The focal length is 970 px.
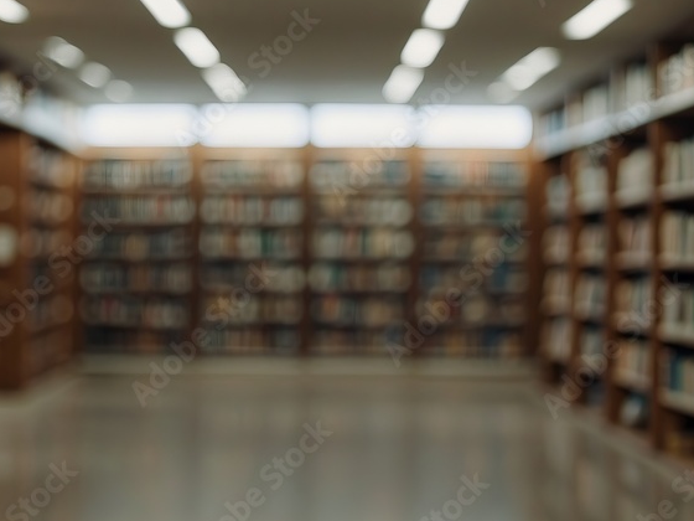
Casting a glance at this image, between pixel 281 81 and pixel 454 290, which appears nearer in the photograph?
pixel 281 81

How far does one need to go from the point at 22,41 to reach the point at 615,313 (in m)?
5.48

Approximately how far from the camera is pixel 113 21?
6.98m

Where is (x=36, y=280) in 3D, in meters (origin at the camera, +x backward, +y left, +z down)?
(-10.50, 3.41, 0.22)

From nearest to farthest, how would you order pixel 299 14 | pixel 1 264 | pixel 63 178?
1. pixel 299 14
2. pixel 1 264
3. pixel 63 178

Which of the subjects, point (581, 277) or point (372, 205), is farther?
point (372, 205)

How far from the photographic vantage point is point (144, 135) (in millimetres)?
12084

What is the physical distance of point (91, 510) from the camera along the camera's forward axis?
5.50 metres

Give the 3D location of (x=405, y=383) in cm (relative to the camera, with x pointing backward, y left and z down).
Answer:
(-1119, -68, 143)

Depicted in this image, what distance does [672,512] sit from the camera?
563 centimetres

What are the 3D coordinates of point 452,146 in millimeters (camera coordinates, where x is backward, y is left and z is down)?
(-12262, -1336, -1432)

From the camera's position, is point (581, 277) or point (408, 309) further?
point (408, 309)

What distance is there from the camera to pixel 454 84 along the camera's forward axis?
9.79 meters

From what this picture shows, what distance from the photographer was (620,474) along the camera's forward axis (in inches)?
262

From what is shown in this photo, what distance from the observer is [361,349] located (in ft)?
40.2

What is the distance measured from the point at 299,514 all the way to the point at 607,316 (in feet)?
13.5

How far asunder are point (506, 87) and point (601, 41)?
2400mm

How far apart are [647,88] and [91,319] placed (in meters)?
7.49

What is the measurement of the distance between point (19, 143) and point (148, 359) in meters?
3.71

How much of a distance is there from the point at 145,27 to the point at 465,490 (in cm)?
406

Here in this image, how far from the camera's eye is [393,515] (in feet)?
18.0

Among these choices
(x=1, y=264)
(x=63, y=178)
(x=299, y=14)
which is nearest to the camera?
(x=299, y=14)

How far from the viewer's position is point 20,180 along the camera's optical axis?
9474mm
